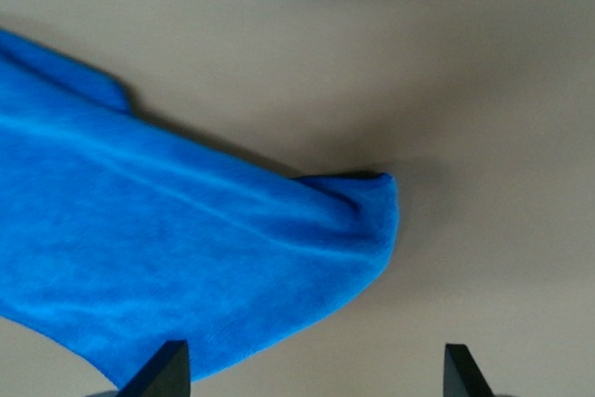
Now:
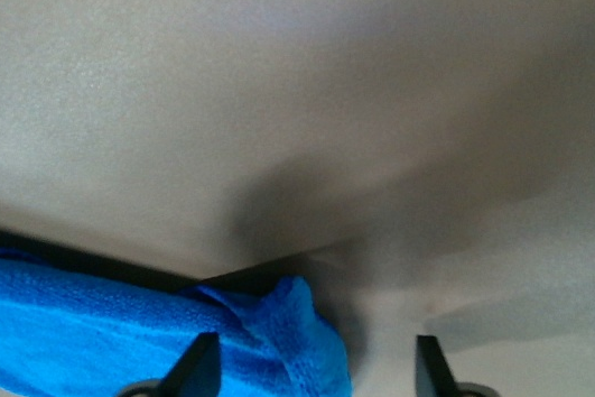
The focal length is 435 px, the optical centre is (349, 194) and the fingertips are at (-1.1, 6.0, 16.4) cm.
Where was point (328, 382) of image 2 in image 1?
[392, 233]
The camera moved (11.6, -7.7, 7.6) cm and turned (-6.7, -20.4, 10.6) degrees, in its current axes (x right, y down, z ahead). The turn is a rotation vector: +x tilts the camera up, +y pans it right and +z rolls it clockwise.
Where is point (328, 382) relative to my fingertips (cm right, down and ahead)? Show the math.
Match in image 1: (392, 233)
Lens distortion: small
With the camera's turn undone = (392, 233) rotated by (6.7, 20.4, -10.6) degrees = (563, 158)
Disparity in x = 563 - 328 = 235 px
Pixels from centre = 563 - 349 = 214 px
Depth = (focal length × move right - pixels from centre × move ahead) / disparity = (435 × 11.6 - 214 × 7.6) / 235 = (5046 - 1626.4) / 235 = 3419.6 / 235 = 14.6 cm
Right of the camera = (x - centre x) × depth / focal length = (328 - 349) × 14.6 / 435 = -0.7 cm
Down from the camera = (y - centre y) × depth / focal length = (382 - 194) × 14.6 / 435 = 6.3 cm
Offset = (right, down, depth) - fingertips = (-0.7, 6.3, 14.6) - (-1.1, 6.0, 16.4) = (0.4, 0.3, -1.8) cm
Between the fingers? yes
